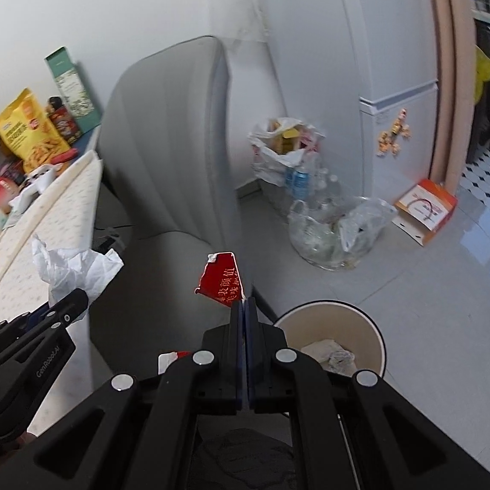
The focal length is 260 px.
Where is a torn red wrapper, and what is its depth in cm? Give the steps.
Pixel: (220, 278)
Opposite edges: (216, 301), (234, 255)
Apparent span = sqrt((234 - 216)**2 + (301 - 255)**2) = 49 px
Physical span ~ 2.5 cm
Distance from the camera = focal length * physical span / apparent span = 260 * 2.5 / 49 = 13.3 cm
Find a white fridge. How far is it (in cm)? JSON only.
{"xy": [380, 74], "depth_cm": 55.7}
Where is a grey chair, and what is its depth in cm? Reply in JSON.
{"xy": [171, 151], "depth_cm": 53.6}
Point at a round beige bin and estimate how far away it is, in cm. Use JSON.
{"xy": [329, 342], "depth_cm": 61.2}
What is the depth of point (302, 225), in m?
0.914
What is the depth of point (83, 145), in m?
0.687
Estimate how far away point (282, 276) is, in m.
1.030
